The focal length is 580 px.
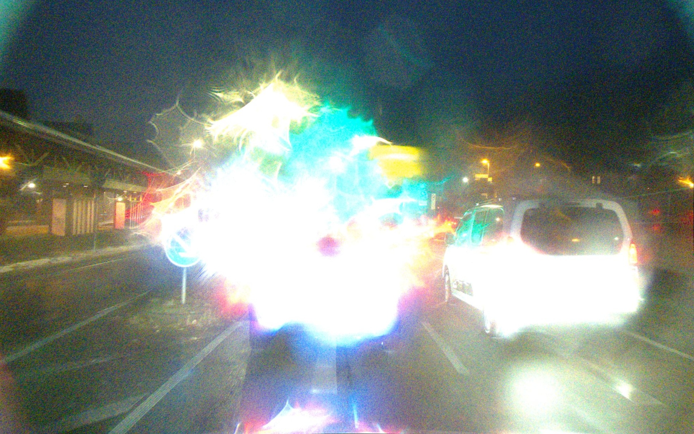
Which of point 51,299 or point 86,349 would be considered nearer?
point 86,349

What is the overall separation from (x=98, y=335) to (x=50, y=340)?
2.12ft

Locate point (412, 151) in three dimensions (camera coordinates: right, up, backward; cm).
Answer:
(449, 439, -4358)

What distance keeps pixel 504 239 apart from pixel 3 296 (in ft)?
31.1

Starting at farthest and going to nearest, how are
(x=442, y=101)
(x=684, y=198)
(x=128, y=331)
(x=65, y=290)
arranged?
1. (x=442, y=101)
2. (x=684, y=198)
3. (x=65, y=290)
4. (x=128, y=331)

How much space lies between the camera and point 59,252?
21.3 meters

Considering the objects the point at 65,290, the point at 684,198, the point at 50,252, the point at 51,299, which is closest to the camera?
the point at 51,299

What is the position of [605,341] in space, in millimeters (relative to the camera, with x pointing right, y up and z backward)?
(2969, -1436, -6860)

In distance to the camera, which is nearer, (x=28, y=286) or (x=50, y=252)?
(x=28, y=286)

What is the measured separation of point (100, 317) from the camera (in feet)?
29.0

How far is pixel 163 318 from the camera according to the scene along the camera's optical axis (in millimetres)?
8419

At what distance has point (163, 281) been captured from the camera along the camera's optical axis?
8.74 m

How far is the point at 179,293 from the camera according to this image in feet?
34.7

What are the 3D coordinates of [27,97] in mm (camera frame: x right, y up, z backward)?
(-14537, 4947, -26059)

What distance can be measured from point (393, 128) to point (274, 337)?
38140mm

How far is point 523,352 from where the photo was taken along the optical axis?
6.84 m

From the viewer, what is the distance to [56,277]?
46.9 ft

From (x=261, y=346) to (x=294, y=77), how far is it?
2.67 meters

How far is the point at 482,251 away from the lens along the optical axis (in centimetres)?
859

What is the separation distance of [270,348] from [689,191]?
47.4 ft

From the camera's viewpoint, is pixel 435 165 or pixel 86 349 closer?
pixel 86 349

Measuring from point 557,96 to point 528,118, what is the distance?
405 millimetres

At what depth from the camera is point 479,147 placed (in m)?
42.3
